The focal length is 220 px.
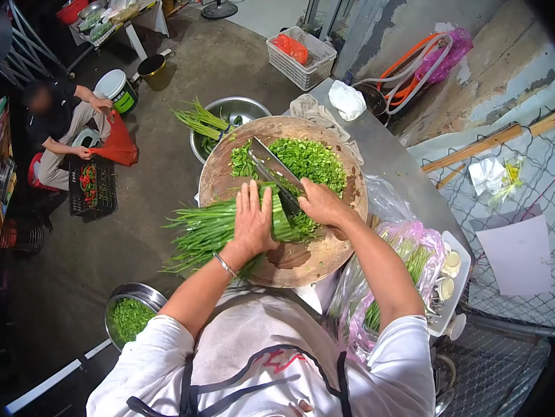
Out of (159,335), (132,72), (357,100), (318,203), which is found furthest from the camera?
(132,72)

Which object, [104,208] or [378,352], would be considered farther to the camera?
[104,208]

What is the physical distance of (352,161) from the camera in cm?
60.7

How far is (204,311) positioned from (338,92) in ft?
2.54

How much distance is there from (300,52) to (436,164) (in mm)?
1209

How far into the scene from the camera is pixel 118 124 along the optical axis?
107.9 cm

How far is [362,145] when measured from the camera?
2.444 ft

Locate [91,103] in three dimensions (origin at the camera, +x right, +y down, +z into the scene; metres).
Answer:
(-1.137, -0.648, 0.827)

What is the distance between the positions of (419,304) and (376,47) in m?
1.53

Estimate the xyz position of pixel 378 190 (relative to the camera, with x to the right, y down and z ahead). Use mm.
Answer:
(341, -60, 665)

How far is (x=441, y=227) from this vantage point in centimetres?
74.4

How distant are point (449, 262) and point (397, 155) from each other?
48.3 cm

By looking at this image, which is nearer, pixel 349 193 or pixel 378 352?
pixel 378 352

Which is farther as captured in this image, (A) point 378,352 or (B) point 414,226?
(B) point 414,226

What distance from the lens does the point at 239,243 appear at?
434mm

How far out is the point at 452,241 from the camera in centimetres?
60.4

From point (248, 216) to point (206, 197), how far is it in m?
0.14

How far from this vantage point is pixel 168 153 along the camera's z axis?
1377 millimetres

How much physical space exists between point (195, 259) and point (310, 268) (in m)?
0.30

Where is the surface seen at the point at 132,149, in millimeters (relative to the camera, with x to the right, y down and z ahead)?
(-1048, -426, 1263)

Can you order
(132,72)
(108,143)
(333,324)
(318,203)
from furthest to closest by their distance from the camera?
(132,72) > (108,143) > (333,324) > (318,203)

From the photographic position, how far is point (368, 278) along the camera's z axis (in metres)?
0.35

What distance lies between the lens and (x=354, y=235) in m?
0.38
